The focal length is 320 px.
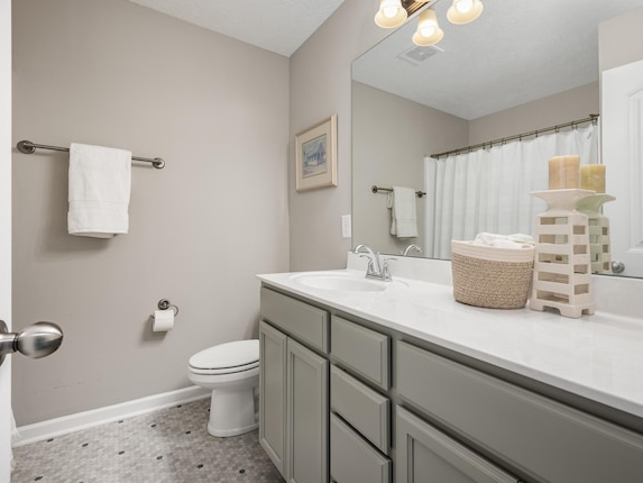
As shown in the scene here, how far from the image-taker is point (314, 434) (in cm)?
107

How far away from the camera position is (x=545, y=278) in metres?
0.85

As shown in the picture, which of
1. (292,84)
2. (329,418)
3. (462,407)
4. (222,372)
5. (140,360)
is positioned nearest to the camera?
(462,407)

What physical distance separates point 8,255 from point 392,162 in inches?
56.7

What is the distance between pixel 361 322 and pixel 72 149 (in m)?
1.75

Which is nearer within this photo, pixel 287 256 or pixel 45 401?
pixel 45 401

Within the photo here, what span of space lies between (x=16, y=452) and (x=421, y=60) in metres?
2.72

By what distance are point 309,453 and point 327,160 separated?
152 centimetres

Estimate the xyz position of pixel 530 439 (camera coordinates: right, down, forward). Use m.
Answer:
(0.33, 0.32, 0.50)

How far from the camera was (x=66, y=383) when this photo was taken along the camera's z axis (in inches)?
69.6

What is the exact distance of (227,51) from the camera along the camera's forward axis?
2.21 m

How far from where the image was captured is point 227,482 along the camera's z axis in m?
1.39

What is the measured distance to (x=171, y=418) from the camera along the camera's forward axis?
189 cm

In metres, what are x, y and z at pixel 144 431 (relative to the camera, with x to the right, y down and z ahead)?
(-0.97, 1.04, 1.76)

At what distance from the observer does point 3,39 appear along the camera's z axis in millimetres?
504

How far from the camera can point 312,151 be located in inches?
83.8

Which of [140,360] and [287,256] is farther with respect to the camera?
[287,256]

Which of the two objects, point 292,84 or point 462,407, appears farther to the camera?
point 292,84

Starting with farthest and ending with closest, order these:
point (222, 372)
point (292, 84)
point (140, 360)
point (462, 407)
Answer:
point (292, 84) → point (140, 360) → point (222, 372) → point (462, 407)

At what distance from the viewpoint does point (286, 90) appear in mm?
2453

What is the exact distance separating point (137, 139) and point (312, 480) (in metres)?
1.97

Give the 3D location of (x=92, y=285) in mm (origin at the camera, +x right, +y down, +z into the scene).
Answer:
(-1283, 249, 1818)

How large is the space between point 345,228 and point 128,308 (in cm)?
137
